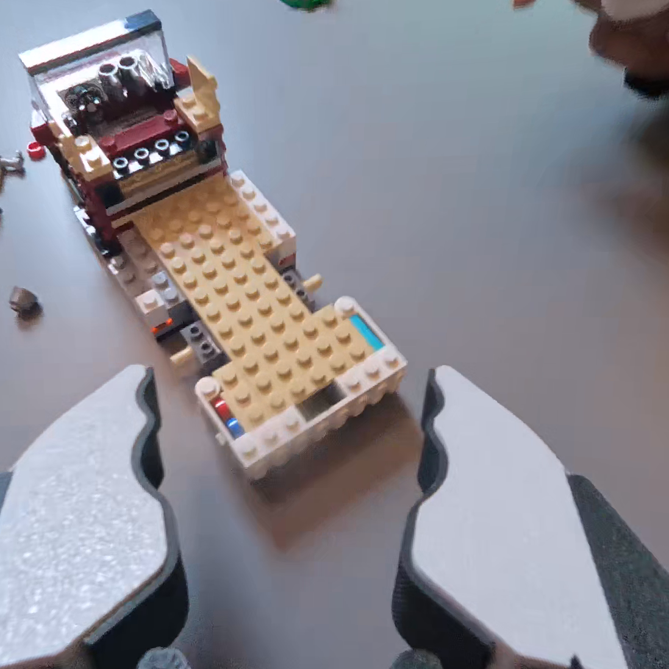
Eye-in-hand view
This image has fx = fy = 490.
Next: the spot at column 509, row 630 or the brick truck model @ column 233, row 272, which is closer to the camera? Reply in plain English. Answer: Between the spot at column 509, row 630 and the brick truck model @ column 233, row 272, the lens is nearest to the spot at column 509, row 630.
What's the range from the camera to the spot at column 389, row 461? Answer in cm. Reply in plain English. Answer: The spot at column 389, row 461 sits 17.0 cm from the camera.
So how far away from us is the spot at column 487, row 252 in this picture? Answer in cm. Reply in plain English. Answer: Relative to the camera, the spot at column 487, row 252 sits at a depth of 22.3 cm.
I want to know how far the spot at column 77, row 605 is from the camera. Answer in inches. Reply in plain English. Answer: The spot at column 77, row 605 is at a depth of 2.3 in.
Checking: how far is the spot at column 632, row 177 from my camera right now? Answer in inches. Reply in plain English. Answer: From the viewpoint of this photo, the spot at column 632, row 177 is 10.0 in away.
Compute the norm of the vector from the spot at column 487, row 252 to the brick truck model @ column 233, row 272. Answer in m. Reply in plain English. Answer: A straight line from the spot at column 487, row 252 to the brick truck model @ column 233, row 272 would be 0.111 m long.
